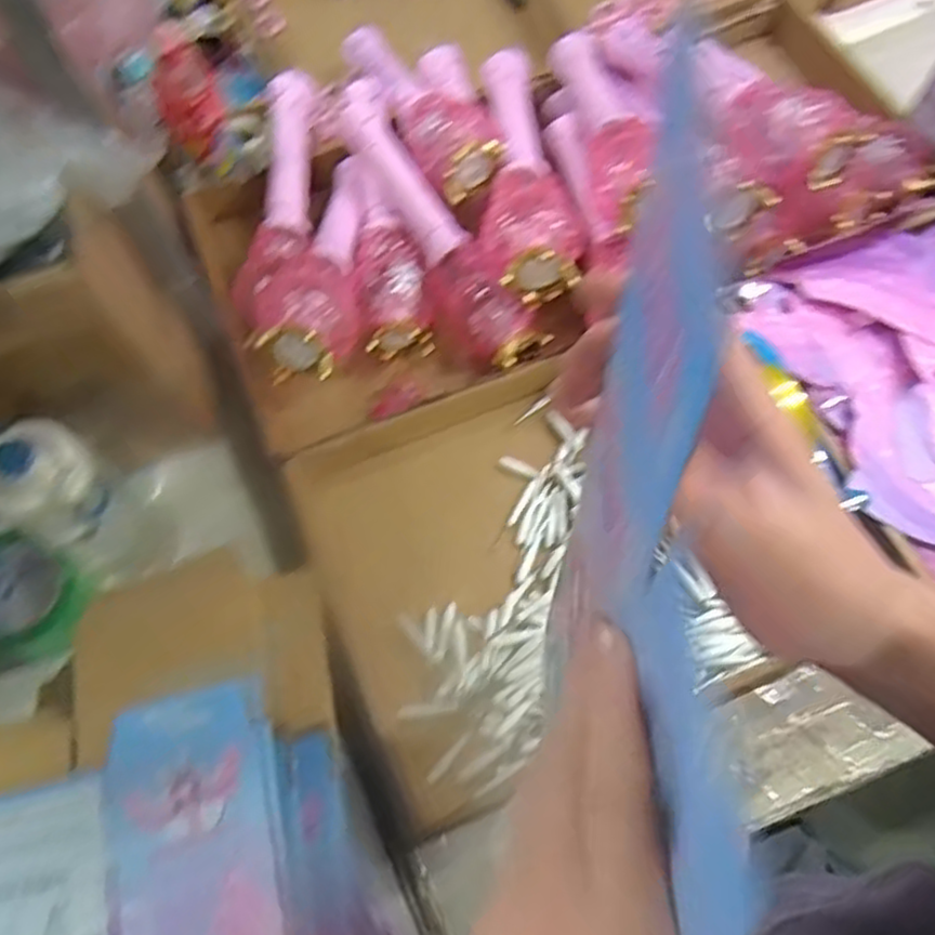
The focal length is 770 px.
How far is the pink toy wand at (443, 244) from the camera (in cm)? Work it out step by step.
Edge pixels: (341, 92), (525, 359)
Real size ~ 34.0 cm
Apparent size = sqrt((525 - 341)**2 + (359 - 92)**2) = 324 px
Distance from the camera = focal length * real size / apparent size = 770 * 34.0 / 324 = 80.8 cm
